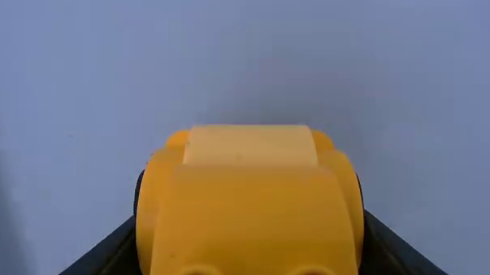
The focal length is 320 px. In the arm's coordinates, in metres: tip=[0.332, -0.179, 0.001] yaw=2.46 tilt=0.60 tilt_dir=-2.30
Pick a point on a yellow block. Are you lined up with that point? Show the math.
Yellow block: at (254, 224)
Where the gripper would land if it went straight down: (249, 230)
Offset right in the image ≈ 0.000 m
Offset up in the image ≈ 0.008 m
Image right, in the arm's axes = (cos(yaw), sin(yaw)) = (cos(2.46), sin(2.46)) = (-0.777, 0.630)
Image up, in the arm's axes = (-sin(yaw), cos(yaw)) = (-0.630, -0.777)
Move = offset right · image right + offset up · image up = 0.000 · (-0.777, 0.630) + 0.008 · (-0.630, -0.777) = (-0.005, -0.006) m
New position = tip + move = (0.332, -0.179) + (-0.005, -0.006) = (0.327, -0.185) m
Distance to move = √((-0.005)² + (-0.006)²) = 0.008 m
Lined up (within 0.02 m)? 0.008 < 0.02, so yes
